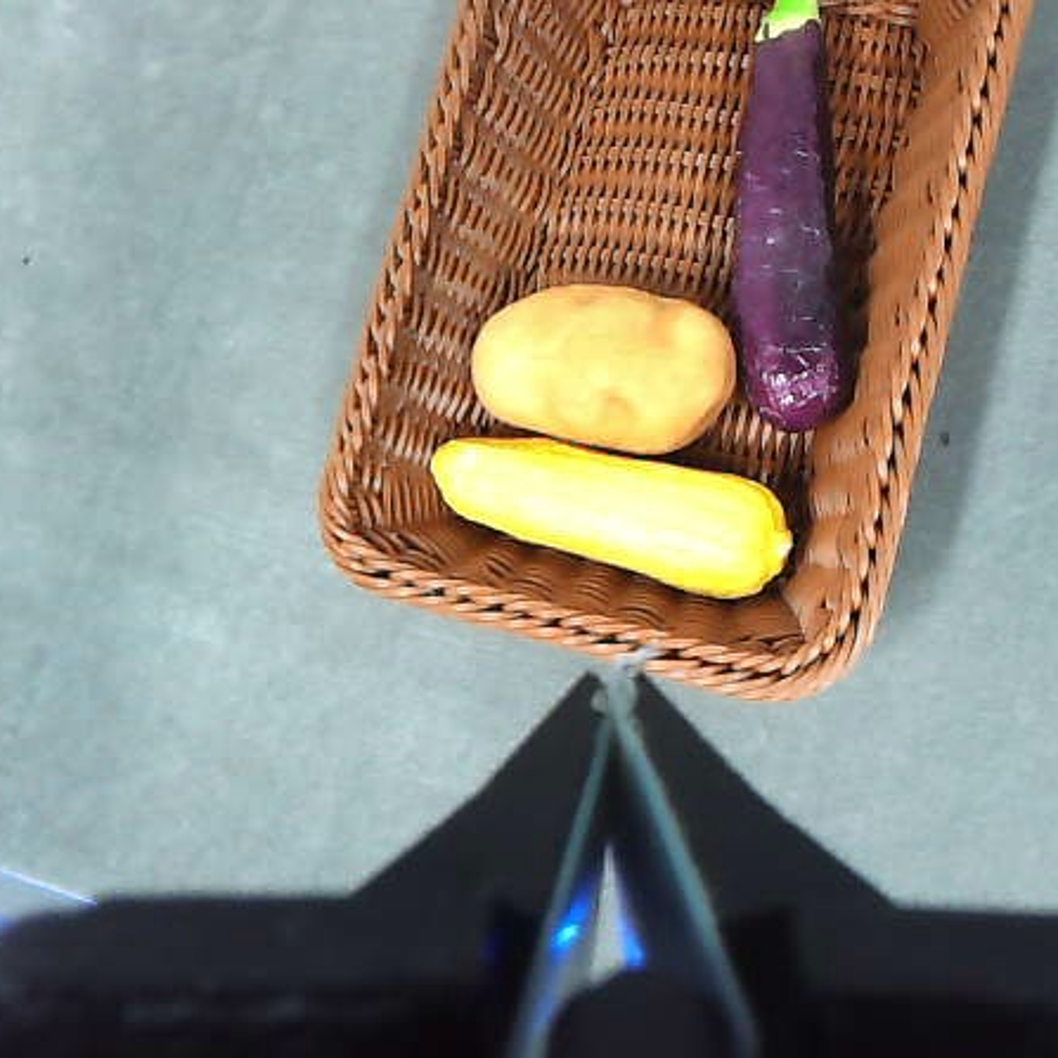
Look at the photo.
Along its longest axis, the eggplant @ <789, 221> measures six inches.
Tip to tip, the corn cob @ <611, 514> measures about five inches.
